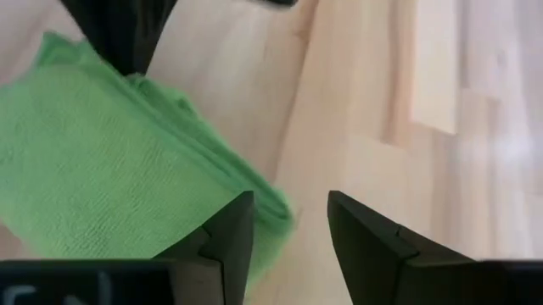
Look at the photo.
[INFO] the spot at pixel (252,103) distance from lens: 19.9 cm
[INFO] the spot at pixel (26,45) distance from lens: 18.4 cm
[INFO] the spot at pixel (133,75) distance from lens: 15.4 cm
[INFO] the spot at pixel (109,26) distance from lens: 13.4 cm
